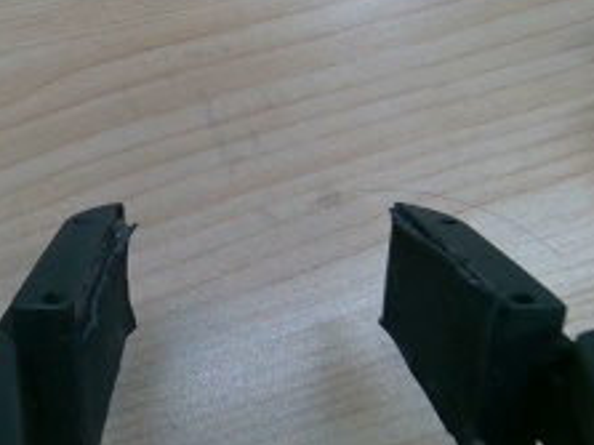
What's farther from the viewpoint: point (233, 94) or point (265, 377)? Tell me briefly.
The farther one is point (233, 94).
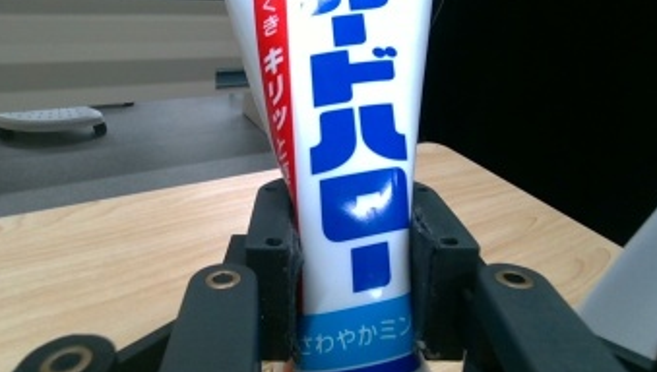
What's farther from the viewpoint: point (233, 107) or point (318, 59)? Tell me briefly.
The farther one is point (233, 107).
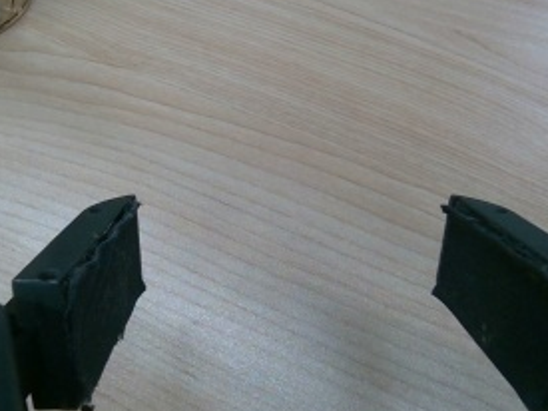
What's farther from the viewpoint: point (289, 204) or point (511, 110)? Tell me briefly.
The farther one is point (511, 110).
